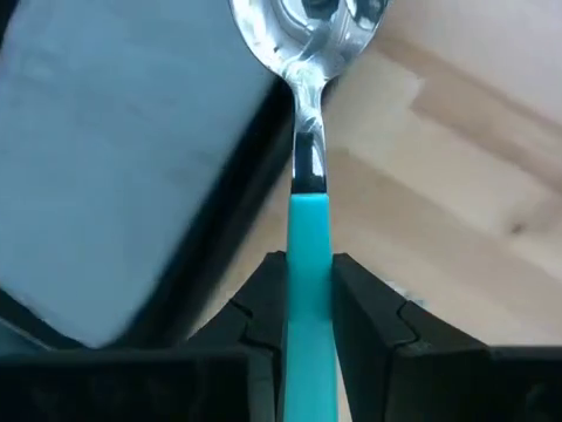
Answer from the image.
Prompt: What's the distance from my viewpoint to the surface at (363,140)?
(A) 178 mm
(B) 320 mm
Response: (A) 178 mm

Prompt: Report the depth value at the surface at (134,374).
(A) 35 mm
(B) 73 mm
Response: (A) 35 mm

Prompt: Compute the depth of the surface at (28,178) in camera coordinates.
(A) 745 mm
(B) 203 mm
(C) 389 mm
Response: (B) 203 mm

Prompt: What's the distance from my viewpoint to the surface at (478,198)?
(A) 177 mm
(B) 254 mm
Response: (A) 177 mm

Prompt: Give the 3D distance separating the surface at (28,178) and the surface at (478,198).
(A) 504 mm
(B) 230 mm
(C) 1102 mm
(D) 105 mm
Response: (B) 230 mm

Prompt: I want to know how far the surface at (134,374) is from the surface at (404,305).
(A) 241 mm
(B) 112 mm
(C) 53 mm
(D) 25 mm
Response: (C) 53 mm

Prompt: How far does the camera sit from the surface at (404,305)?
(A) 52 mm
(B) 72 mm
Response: (B) 72 mm

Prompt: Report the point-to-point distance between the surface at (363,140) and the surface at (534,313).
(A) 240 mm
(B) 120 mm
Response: (B) 120 mm

